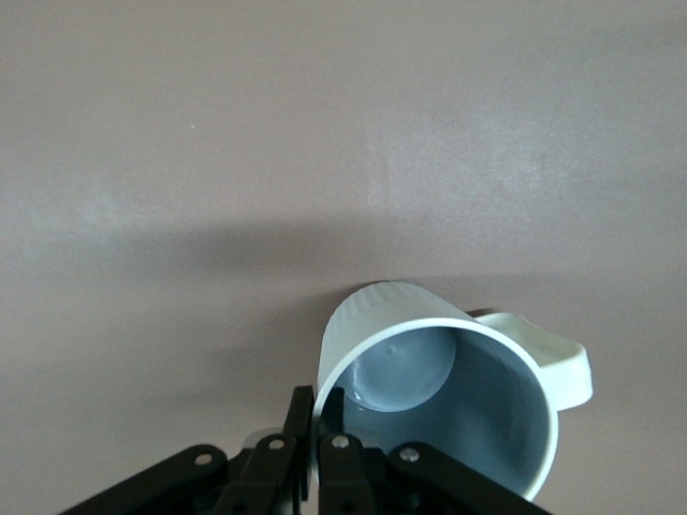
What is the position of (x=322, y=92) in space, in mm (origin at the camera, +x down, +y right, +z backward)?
(-90, -13, -225)

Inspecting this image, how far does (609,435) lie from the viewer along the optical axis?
238 mm

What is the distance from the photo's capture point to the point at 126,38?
228 mm

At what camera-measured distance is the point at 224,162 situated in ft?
0.764

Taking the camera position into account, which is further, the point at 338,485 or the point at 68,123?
the point at 68,123

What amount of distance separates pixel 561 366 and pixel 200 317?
0.624 ft

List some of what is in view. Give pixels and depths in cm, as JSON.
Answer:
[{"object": "cup", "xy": [451, 398], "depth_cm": 21.5}]

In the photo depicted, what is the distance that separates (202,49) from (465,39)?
0.142 metres

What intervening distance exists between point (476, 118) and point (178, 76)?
164 millimetres

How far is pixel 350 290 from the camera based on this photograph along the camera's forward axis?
0.778ft

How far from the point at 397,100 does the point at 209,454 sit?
0.189 metres

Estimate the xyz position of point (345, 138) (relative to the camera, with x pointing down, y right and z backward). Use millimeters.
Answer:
(-66, -1, -227)

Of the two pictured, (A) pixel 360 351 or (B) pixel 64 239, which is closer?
(A) pixel 360 351

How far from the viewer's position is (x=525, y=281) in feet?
0.757

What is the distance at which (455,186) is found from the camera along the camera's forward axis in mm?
227

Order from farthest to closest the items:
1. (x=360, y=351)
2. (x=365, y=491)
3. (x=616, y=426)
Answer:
(x=616, y=426)
(x=360, y=351)
(x=365, y=491)

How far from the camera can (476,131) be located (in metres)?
0.222

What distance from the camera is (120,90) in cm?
23.1
